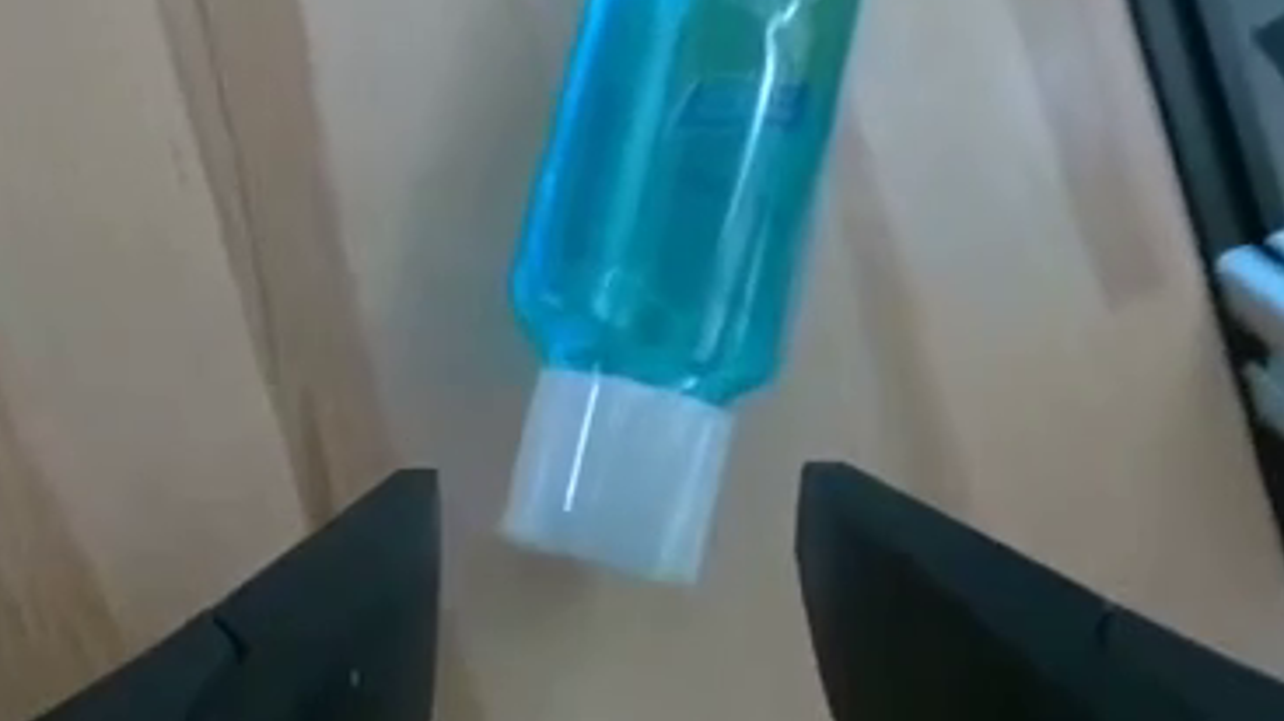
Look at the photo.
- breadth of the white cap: 22 mm
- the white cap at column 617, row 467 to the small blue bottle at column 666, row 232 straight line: 26 mm
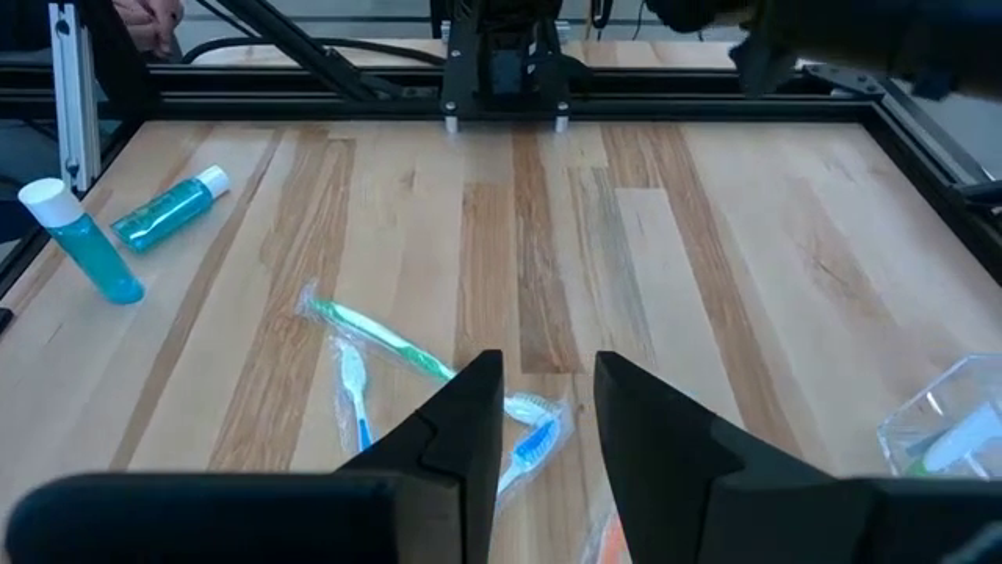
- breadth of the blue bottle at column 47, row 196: 24 mm
